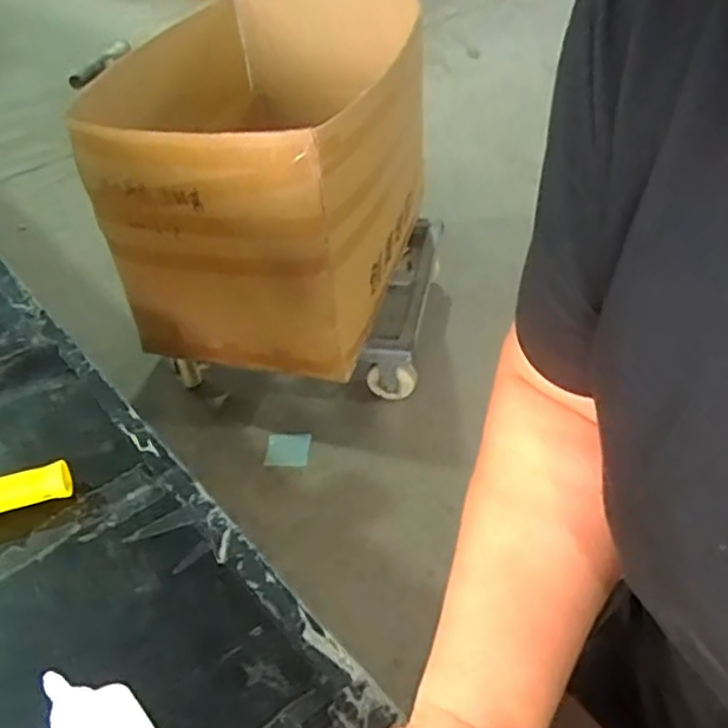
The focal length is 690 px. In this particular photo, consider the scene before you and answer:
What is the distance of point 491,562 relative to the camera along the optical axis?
346 mm

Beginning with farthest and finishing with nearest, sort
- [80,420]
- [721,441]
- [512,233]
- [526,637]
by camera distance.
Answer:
[512,233] → [80,420] → [526,637] → [721,441]

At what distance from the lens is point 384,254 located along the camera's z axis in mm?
1639

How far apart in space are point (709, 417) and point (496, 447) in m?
0.164

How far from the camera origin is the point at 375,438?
6.408 feet

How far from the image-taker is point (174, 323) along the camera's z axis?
161.0 cm

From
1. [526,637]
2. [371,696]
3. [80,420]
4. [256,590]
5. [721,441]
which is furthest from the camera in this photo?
[80,420]

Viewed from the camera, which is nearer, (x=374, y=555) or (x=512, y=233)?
(x=374, y=555)

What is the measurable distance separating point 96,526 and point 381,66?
2.055 metres

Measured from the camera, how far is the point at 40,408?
1.902 feet

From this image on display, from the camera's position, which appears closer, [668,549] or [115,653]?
[668,549]

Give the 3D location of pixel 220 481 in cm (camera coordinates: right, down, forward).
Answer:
(-33.1, 27.1, 157.2)

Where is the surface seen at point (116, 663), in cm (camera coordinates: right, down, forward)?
(-14.9, 18.0, 40.7)

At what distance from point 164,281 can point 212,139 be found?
1.342ft

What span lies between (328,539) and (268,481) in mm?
223

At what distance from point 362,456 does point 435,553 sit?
337 millimetres

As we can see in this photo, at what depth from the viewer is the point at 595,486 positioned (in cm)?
35.4

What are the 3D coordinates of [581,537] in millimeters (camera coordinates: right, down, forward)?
(108, 87, 349)

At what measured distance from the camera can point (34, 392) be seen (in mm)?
598

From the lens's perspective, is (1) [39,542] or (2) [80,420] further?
(2) [80,420]

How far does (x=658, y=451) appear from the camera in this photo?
242mm

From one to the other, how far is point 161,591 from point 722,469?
13.83 inches

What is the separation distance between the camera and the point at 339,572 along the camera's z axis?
1443mm
